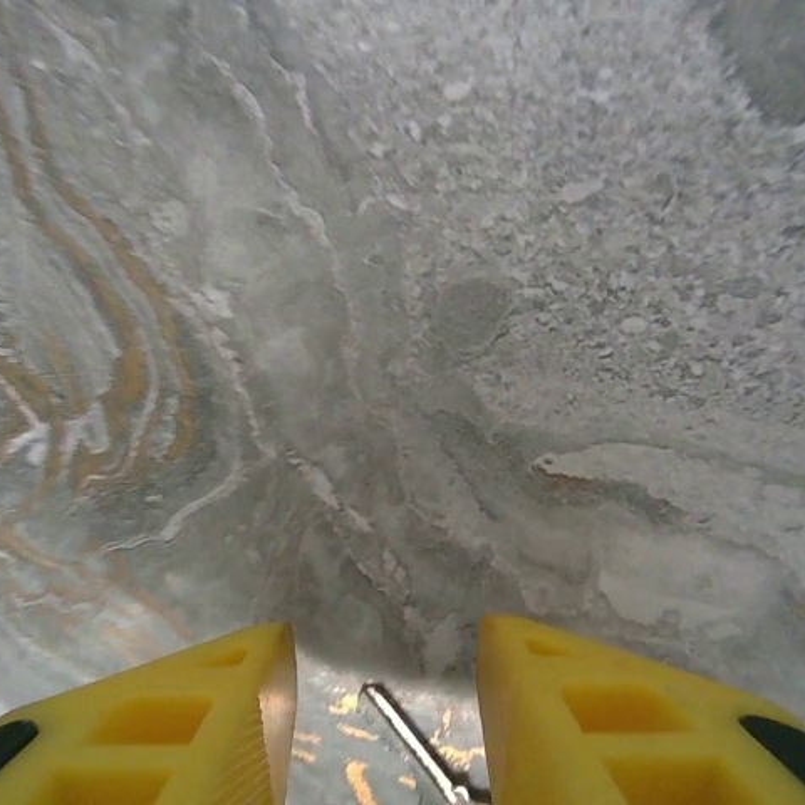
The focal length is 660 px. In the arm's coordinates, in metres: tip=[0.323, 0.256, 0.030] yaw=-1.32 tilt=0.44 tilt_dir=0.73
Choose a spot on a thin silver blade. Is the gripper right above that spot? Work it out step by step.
Thin silver blade: at (405, 728)
Where the gripper would land: (401, 620)
Error right in the picture ≈ -0.001 m
Error up in the picture ≈ -0.018 m
Picture right, in the arm's axes = (cos(yaw), sin(yaw)) = (cos(-1.32), sin(-1.32)) = (0.248, -0.969)
Picture up, in the arm's axes = (-sin(yaw), cos(yaw)) = (0.969, 0.248)
Move = error right × picture right + error up × picture up = -0.001 × (0.248, -0.969) + (-0.018) × (0.969, 0.248) = (-0.018, -0.003) m
Target = tip + move = (0.323, 0.256) + (-0.018, -0.003) = (0.305, 0.253) m
Length of the move = √((-0.018)² + (-0.003)²) = 0.018 m
Lined up (within 0.02 m)? 0.018 < 0.02, so yes
